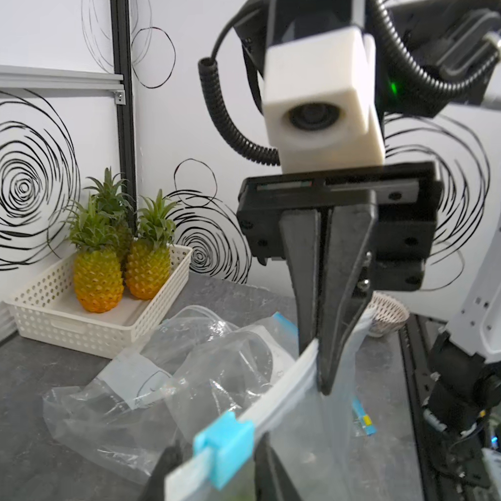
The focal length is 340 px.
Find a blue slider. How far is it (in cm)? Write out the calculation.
Position in the image: (223, 447)
Edges: (208, 427), (242, 464)
Span in pixels = sqrt((242 - 208)^2 + (464 - 427)^2) = 50 px
Real span ≈ 1.2 cm
Distance = focal length * real span / span in pixels = 340 * 1.2 / 50 = 8.2 cm
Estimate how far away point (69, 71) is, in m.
0.649
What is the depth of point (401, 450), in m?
0.485
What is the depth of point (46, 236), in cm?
71.9
